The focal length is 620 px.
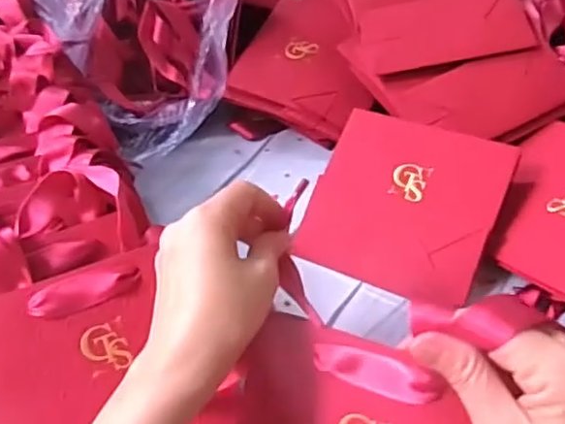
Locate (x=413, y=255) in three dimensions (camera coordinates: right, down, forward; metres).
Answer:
(0.098, 0.033, 0.468)

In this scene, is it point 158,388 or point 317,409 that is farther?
point 317,409

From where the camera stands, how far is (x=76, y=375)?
0.367 metres

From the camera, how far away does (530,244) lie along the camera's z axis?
45.3cm

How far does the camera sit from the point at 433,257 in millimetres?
460

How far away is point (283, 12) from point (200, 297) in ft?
1.432

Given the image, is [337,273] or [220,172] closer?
[337,273]

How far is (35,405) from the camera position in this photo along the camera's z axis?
363 mm

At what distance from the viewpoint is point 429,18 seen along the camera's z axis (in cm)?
56.2

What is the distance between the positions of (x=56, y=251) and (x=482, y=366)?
26.7cm

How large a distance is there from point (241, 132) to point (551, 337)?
412 millimetres

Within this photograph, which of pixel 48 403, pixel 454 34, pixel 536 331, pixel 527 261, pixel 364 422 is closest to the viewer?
pixel 536 331

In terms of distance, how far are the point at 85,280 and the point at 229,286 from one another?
0.383 feet

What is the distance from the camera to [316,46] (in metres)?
0.619

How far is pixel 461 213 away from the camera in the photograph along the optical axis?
18.42 inches

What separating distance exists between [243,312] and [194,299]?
0.084 ft

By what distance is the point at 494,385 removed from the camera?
269mm

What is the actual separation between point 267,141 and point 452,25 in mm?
200

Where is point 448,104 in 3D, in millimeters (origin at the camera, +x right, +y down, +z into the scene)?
(142, -92, 535)

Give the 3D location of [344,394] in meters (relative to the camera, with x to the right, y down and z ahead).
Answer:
(0.031, 0.092, 0.313)

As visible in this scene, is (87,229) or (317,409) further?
(87,229)

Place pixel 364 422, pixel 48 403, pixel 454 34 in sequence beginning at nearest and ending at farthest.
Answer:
pixel 364 422 → pixel 48 403 → pixel 454 34

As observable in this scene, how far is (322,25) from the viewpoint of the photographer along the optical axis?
0.638 meters
